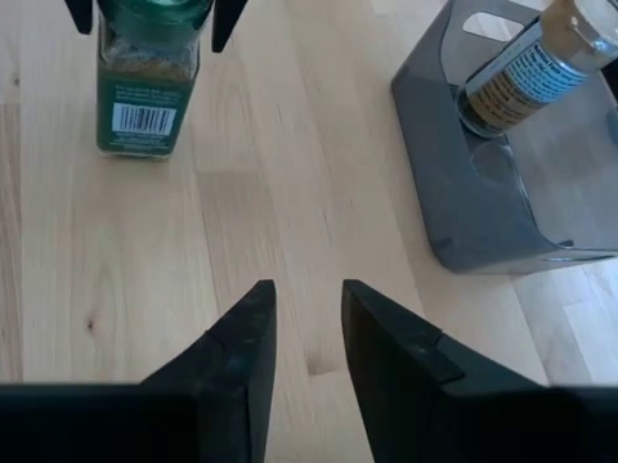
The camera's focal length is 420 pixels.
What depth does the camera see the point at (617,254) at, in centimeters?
About 28.4 centimeters
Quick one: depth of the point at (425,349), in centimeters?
About 7.1 centimeters
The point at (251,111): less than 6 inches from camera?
Nope
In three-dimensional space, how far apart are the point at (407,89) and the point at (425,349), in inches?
About 11.9 inches
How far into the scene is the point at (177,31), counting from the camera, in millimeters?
About 158 millimeters
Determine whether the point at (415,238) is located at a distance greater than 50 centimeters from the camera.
Nope
